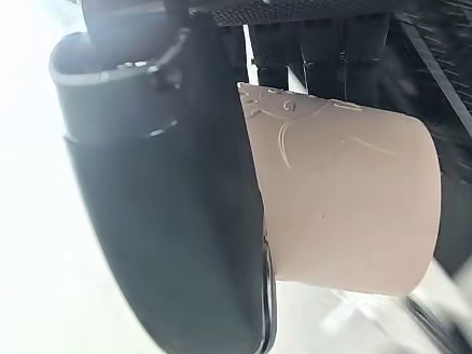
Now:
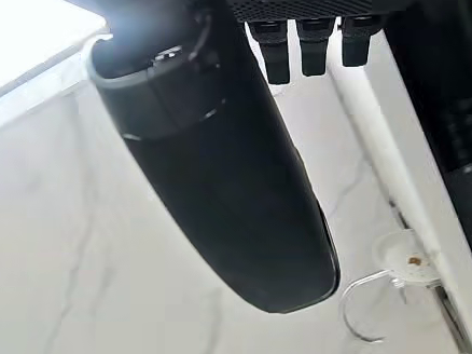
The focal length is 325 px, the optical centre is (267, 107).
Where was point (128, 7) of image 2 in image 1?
moved
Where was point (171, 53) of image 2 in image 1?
moved
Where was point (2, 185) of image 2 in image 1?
out of view
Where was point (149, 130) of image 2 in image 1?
on the gripper
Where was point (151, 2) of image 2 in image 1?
moved
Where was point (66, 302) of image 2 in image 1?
out of view
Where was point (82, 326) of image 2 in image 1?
out of view
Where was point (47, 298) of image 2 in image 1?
out of view
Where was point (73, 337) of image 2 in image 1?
out of view
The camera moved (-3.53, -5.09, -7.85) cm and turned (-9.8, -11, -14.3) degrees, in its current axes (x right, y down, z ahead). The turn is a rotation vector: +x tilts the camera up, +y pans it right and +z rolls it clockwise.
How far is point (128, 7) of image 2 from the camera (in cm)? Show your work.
Same point in image 1: it moved, so can't triangulate
Depth ≈ 5.7 cm
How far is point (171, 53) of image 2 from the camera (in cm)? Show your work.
Same point in image 1: it moved, so can't triangulate
Depth ≈ 5.9 cm
